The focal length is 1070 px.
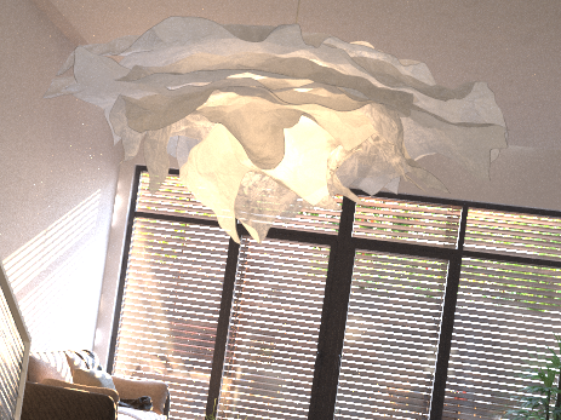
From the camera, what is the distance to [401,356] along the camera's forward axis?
11.0 meters

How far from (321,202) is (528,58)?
549 cm

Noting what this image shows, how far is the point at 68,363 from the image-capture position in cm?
886

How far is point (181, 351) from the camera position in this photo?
1116cm

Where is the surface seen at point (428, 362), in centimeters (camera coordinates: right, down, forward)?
(147, 154, 1094)

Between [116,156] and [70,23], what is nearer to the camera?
[70,23]

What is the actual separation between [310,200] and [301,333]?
8.59 meters

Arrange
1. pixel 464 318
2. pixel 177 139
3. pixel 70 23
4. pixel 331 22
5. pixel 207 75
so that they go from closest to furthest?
1. pixel 207 75
2. pixel 177 139
3. pixel 331 22
4. pixel 70 23
5. pixel 464 318

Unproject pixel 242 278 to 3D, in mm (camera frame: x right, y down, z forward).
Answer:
(-394, 721, 11212)

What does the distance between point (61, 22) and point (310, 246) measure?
12.6ft

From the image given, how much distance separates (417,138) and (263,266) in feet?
27.8

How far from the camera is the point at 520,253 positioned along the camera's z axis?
11.0 metres

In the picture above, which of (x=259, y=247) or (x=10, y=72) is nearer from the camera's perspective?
(x=10, y=72)

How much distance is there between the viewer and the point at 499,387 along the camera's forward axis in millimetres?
10853

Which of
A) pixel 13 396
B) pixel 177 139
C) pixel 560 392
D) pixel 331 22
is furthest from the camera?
pixel 560 392

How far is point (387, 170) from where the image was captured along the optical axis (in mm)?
2919

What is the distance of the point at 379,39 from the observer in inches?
302

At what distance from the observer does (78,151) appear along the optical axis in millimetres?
9710

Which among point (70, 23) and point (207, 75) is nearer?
point (207, 75)

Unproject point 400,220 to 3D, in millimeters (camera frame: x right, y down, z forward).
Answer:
(1205, 118, 11162)

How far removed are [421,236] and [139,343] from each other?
310cm

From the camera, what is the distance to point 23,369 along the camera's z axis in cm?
587

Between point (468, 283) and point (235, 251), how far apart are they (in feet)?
7.73
